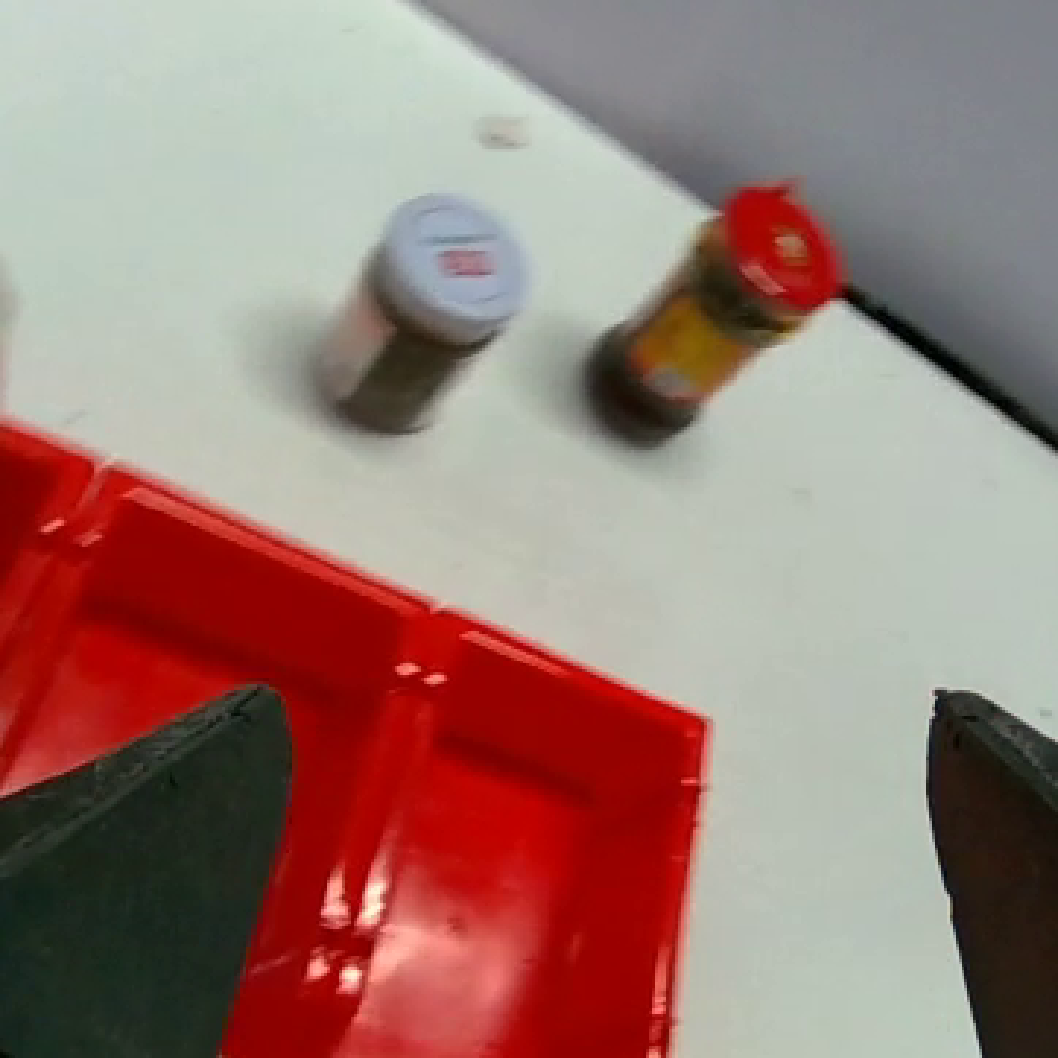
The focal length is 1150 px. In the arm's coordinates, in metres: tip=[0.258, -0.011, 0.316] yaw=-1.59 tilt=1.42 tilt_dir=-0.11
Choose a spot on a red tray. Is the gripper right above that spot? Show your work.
Red tray: at (454, 998)
Spot straight below the gripper: (118, 1016)
Error right in the image ≈ 0.118 m
Error up in the image ≈ 0.017 m
Image right, in the arm's axes = (cos(yaw), sin(yaw)) = (cos(-1.59), sin(-1.59)) = (-0.019, -1.000)
Image up, in the arm's axes = (-sin(yaw), cos(yaw)) = (1.000, -0.019)
Move = error right * image right + error up * image up = 0.118 * (-0.019, -1.000) + 0.017 * (1.000, -0.019) = (0.015, -0.118) m
Goal = tip + move = (0.258, -0.011) + (0.015, -0.118) = (0.273, -0.129) m
Length of the move = sqrt(0.015^2 + (-0.118)^2) = 0.119 m
Lined up (within 0.02 m)? 0.119 >= 0.02, so no
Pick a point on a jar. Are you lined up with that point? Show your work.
Jar: at (442, 287)
Spot straight below the gripper: (118, 1016)
Error right in the image ≈ 0.044 m
Error up in the image ≈ 0.264 m
Image right, in the arm's axes = (cos(yaw), sin(yaw)) = (cos(-1.59), sin(-1.59)) = (-0.019, -1.000)
Image up, in the arm's axes = (-sin(yaw), cos(yaw)) = (1.000, -0.019)
Move = error right * image right + error up * image up = 0.044 * (-0.019, -1.000) + 0.264 * (1.000, -0.019) = (0.263, -0.049) m
Goal = tip + move = (0.258, -0.011) + (0.263, -0.049) = (0.521, -0.060) m
Length of the move = sqrt(0.263^2 + (-0.049)^2) = 0.268 m
Lined up (within 0.02 m)? 0.268 >= 0.02, so no
